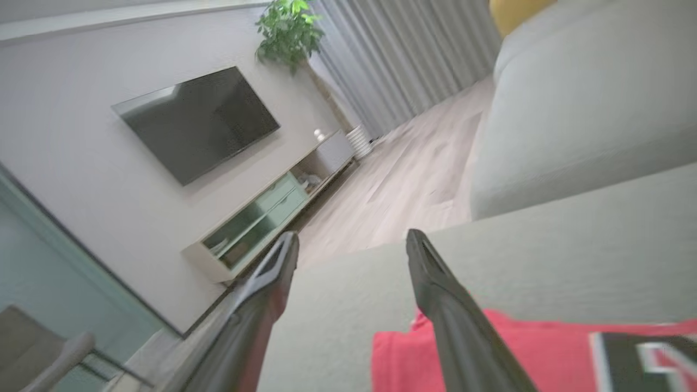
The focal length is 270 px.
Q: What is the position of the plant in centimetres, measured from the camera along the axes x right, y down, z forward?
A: (-63.3, -199.2, 281.7)
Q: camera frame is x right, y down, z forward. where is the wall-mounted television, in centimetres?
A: (-123.1, -85.0, 226.4)
